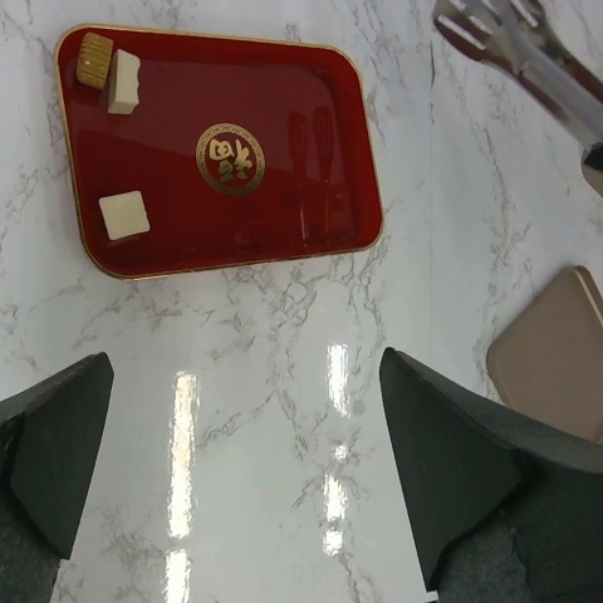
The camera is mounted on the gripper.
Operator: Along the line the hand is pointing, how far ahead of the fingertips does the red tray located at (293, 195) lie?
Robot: About 23.4 cm
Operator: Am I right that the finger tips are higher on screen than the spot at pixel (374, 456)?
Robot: Yes
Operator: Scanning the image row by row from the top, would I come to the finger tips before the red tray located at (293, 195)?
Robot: No
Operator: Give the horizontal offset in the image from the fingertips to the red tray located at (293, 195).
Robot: 3.8 cm right
